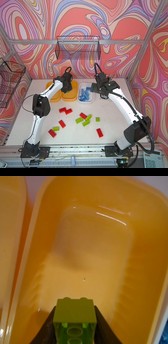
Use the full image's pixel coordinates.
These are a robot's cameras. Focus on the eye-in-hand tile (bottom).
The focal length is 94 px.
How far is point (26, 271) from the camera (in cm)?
9.8
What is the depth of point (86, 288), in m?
0.164
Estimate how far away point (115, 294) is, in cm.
16.9
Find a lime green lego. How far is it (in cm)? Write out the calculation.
Location: (74, 311)
Endpoints: (52, 320), (96, 320)
Span in the image = 96 - 52 = 44 px
Actual span ≈ 3.1 cm
Depth = focal length · actual span / span in the image = 94 · 3.1 / 44 = 6.6 cm
